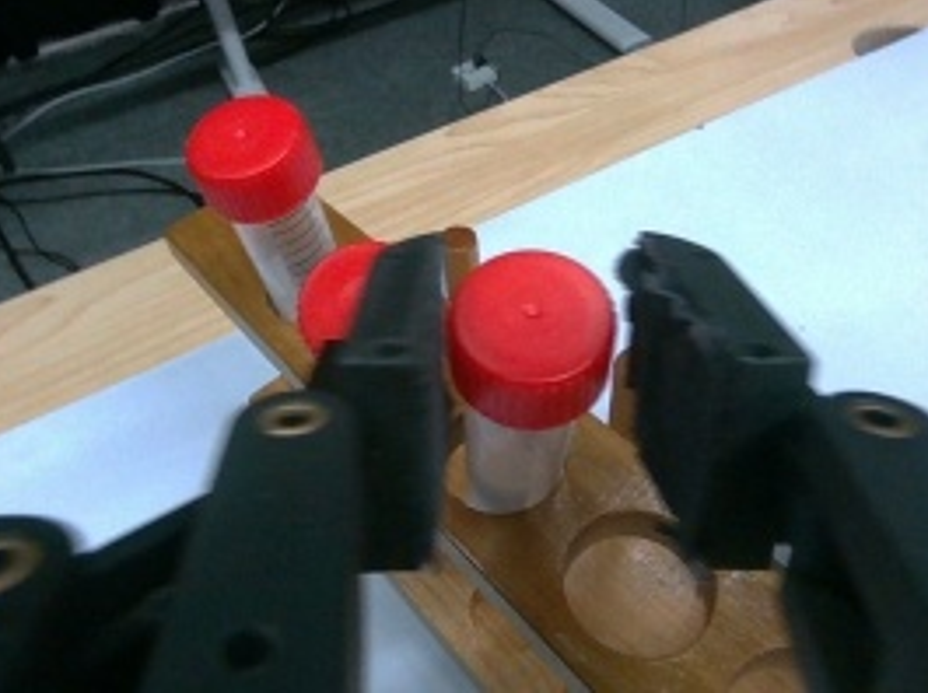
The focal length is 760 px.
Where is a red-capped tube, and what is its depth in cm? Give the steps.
Location: (527, 379)
Opposite edges: (453, 381), (607, 381)
Apparent size = 607 - 453 = 154 px
Actual size: about 1.7 cm
Distance = focal length * actual size / apparent size = 760 * 1.7 / 154 = 8.4 cm
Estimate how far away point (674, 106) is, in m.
0.387
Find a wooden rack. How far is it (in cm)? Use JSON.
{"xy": [604, 572], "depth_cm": 10.4}
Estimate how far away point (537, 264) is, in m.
0.087
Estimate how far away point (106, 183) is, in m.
1.451
